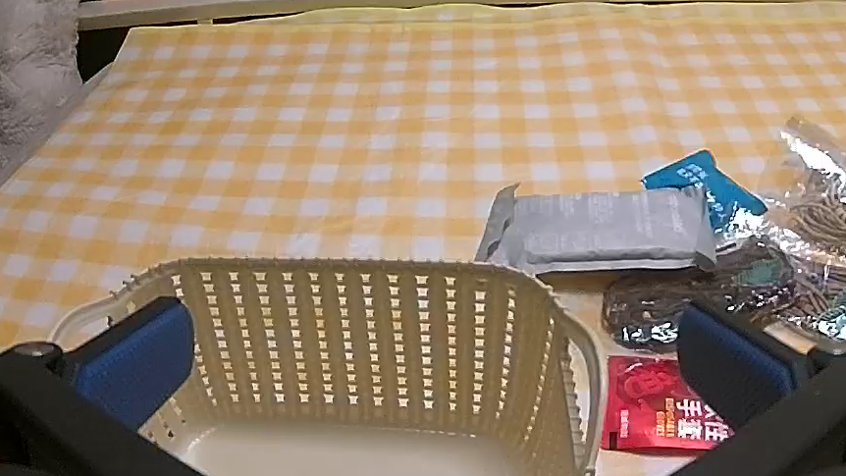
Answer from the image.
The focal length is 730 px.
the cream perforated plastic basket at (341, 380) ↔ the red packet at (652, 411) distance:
6.1 inches.
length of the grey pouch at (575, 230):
5.5 inches.
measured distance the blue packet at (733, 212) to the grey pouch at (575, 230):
4.6 inches.
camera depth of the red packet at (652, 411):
13.3 inches.
